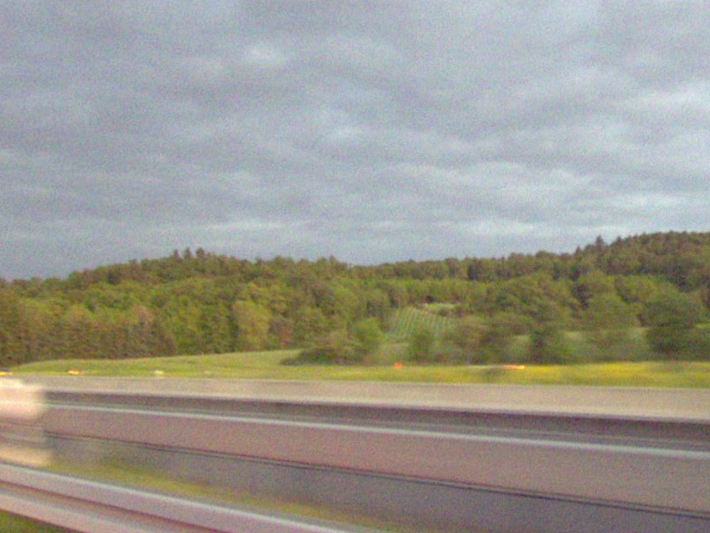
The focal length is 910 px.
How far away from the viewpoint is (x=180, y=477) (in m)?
13.0

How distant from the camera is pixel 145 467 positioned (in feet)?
37.9

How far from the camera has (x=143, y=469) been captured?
11485 millimetres

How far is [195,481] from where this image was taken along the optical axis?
41.2 feet
